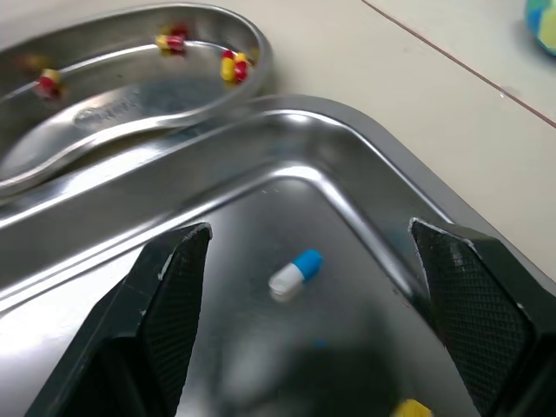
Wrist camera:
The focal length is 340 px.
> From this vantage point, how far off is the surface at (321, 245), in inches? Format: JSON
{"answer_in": 5.5}
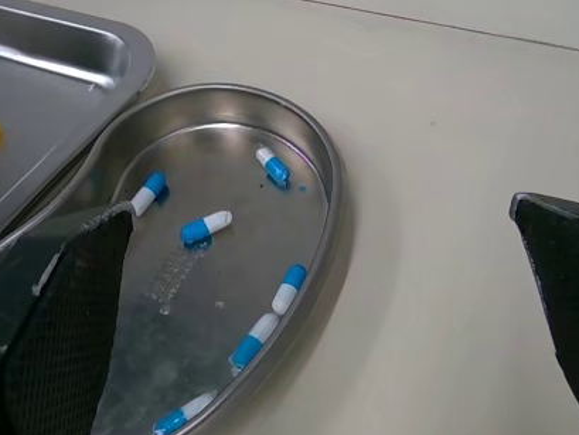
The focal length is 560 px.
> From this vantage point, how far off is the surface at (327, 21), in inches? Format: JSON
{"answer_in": 12.4}
